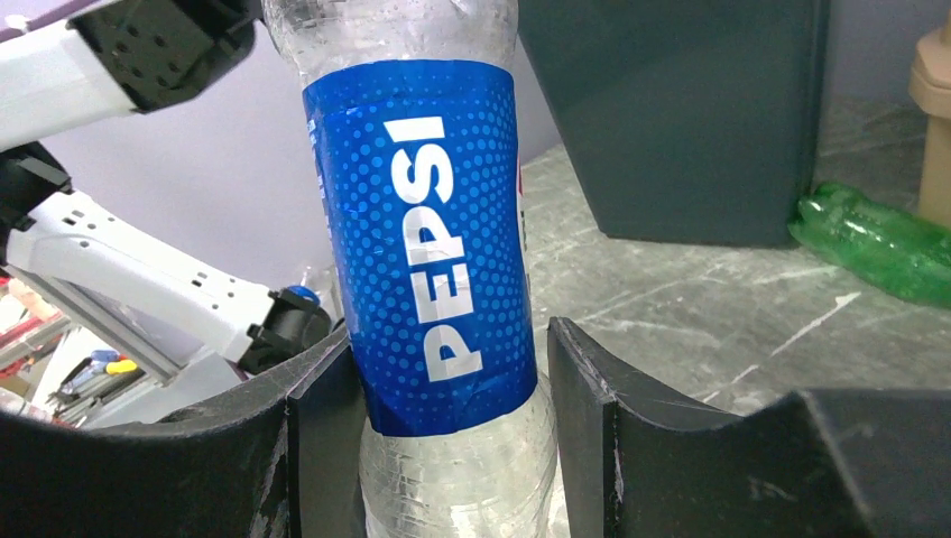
What's the grasp width for the blue label located at (414, 139)? (in inches)
=> Approx. 1.7 inches
The blue label located at (414, 139), length end to end? (in inches)
=> Approx. 3.2 inches
From where the camera stands, is the green bottle located at (873, 240) or the blue label located at (414, 139) closer?
=> The blue label
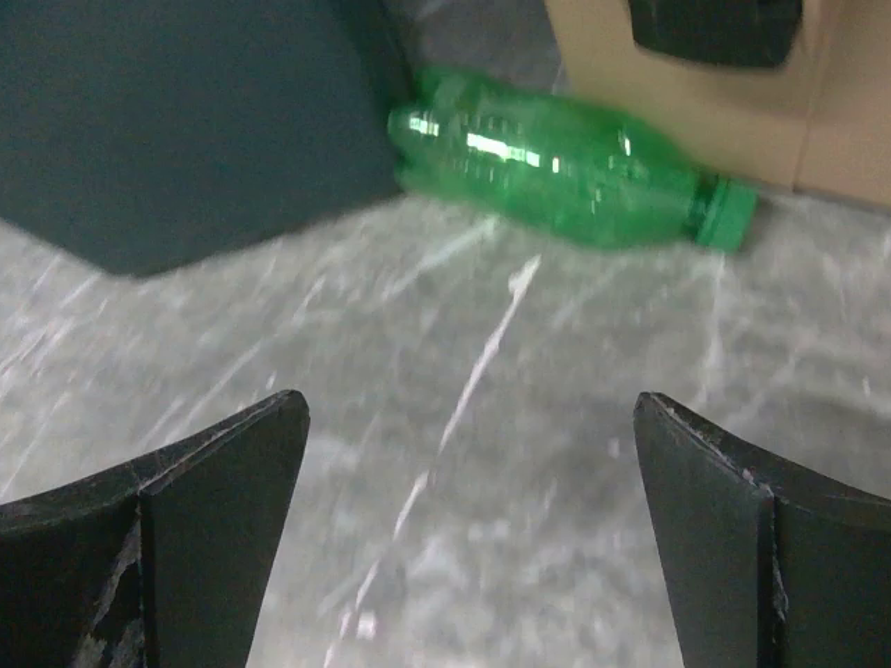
What's the grasp width for the green bottle located at (538, 156)? (in inches)
=> Approx. 2.3 inches
The green bottle located at (538, 156), length end to end? (in inches)
=> Approx. 6.4 inches
